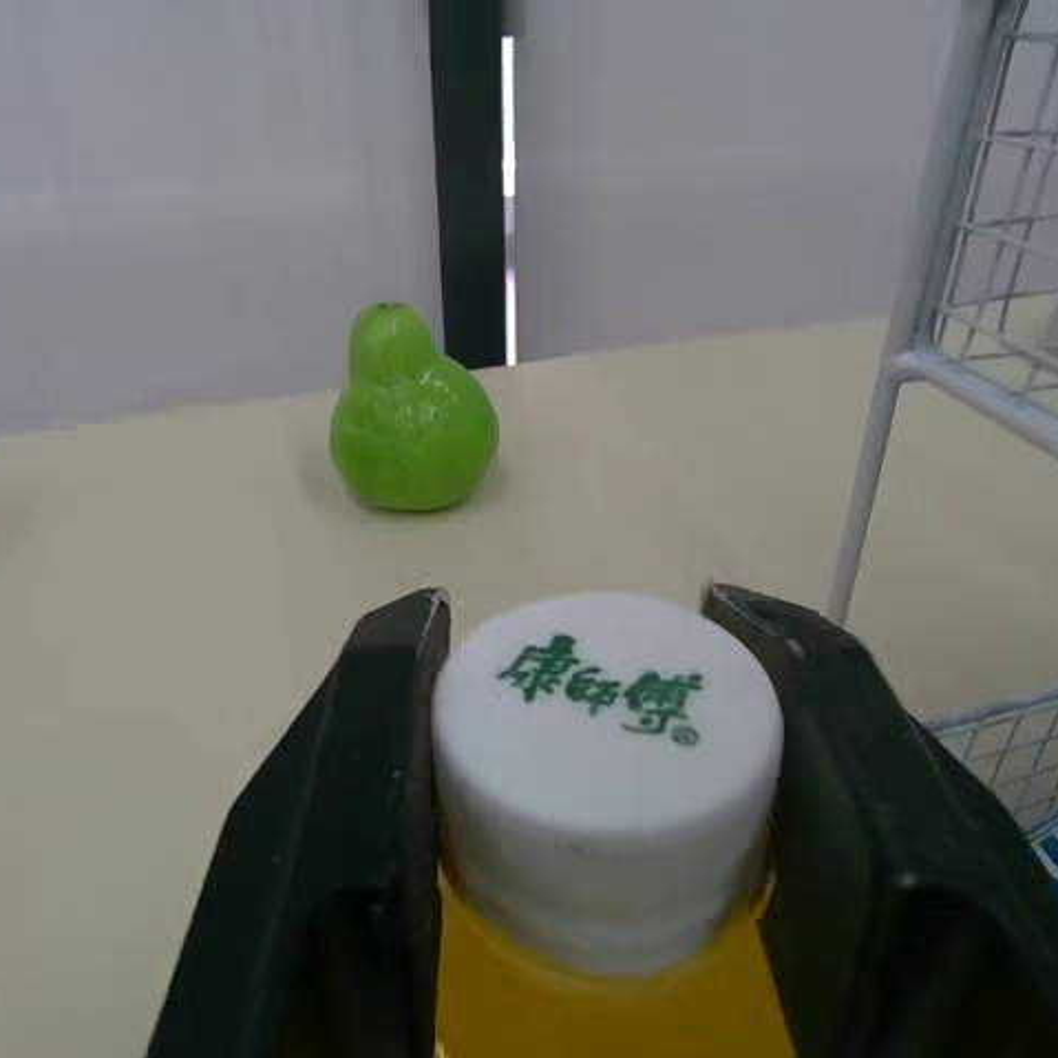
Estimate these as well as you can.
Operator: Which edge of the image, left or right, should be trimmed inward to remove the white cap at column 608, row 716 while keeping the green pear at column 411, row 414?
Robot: Right.
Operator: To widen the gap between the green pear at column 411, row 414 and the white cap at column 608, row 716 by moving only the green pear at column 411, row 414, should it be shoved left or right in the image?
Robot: Left.
